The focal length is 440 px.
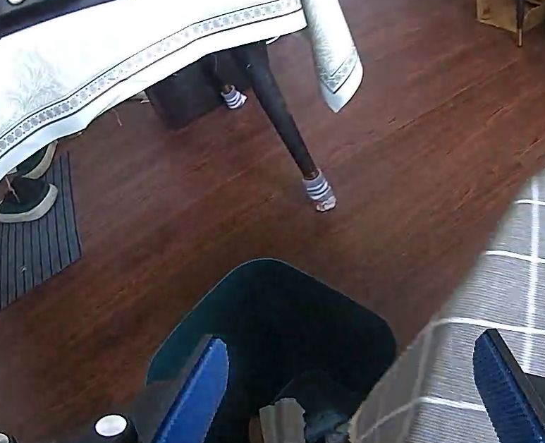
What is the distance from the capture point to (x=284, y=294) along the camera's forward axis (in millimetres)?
536

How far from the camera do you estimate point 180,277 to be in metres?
0.909

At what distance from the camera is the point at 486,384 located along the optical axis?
9.1 cm

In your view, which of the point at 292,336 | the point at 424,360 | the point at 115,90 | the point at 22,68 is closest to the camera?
the point at 424,360

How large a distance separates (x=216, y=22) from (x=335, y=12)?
165 millimetres

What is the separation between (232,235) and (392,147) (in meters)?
0.427

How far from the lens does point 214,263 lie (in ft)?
2.973

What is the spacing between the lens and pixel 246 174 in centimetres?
106.7

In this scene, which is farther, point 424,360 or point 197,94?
point 197,94

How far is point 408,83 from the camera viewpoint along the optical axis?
1.163 metres

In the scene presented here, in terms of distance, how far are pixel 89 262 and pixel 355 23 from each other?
1.258 m

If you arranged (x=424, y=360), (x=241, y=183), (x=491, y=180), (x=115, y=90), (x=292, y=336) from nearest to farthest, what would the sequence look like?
(x=424, y=360) < (x=115, y=90) < (x=292, y=336) < (x=491, y=180) < (x=241, y=183)

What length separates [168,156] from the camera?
121.6 cm

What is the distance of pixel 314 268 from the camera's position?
0.830 metres

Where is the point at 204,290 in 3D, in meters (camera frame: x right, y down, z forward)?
(-0.141, 0.140, 0.869)

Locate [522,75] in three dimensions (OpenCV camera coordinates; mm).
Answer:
(720, -438, 1068)

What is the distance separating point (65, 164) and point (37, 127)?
0.970m

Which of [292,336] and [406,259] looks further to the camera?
[406,259]

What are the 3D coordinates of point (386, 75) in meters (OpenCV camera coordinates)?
(0.331, -0.443, 1.221)

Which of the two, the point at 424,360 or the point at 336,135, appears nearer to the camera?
the point at 424,360

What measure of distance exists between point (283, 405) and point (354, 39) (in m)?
1.263

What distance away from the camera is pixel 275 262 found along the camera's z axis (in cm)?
49.5

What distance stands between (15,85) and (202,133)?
2.637 ft
